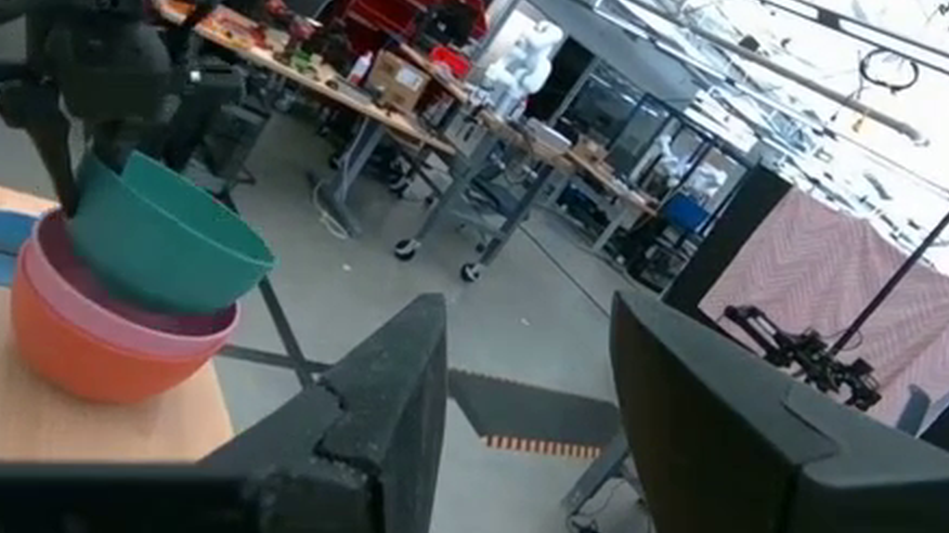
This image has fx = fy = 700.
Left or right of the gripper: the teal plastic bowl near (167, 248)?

Left.

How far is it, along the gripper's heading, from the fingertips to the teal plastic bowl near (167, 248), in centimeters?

29.1 centimeters.

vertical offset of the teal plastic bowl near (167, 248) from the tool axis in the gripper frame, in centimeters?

12.1 centimeters down.

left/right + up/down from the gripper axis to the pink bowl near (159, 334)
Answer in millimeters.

196 millimeters left, then 175 millimeters down.

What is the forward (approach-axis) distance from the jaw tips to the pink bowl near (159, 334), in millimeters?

280 millimeters.

